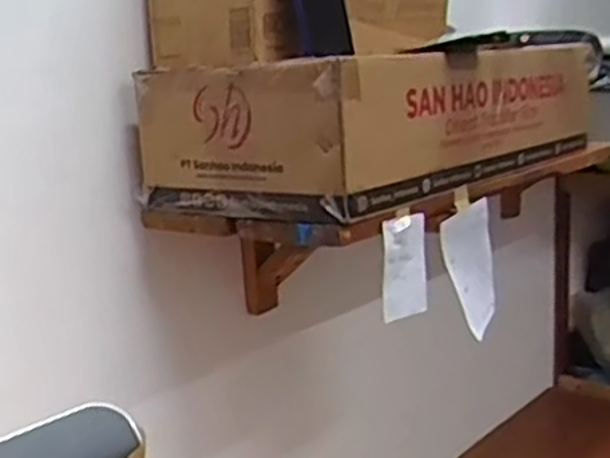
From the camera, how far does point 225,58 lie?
2.876 ft

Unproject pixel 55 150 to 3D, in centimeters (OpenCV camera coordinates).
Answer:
(-27.9, -8.7, 91.5)

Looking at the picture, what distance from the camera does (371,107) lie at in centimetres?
78.2

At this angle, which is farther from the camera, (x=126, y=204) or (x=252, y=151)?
(x=126, y=204)

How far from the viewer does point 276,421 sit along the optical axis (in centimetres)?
135.3

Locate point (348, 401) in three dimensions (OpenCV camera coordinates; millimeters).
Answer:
(71, 280, 1346)

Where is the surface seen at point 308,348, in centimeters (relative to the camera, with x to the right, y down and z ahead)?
(0.5, 18.7, 128.8)

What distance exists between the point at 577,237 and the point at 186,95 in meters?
1.368

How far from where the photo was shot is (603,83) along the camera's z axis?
1.344 metres

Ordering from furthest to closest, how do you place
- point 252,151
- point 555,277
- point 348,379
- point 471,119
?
point 555,277
point 348,379
point 471,119
point 252,151

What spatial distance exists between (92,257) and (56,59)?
243 mm

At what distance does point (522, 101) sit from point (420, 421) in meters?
0.610

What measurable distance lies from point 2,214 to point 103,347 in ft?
0.761

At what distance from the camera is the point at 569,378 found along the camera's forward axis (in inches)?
77.24

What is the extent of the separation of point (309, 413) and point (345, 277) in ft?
0.868

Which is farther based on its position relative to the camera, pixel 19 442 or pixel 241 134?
pixel 241 134

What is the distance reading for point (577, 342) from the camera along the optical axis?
1.935 m

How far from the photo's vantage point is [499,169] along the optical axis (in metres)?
1.067

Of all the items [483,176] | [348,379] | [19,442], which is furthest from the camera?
[348,379]

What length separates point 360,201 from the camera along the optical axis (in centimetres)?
79.4

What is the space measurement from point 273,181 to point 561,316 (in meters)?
1.289

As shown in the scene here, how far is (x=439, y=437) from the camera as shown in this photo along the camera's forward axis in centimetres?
139.7
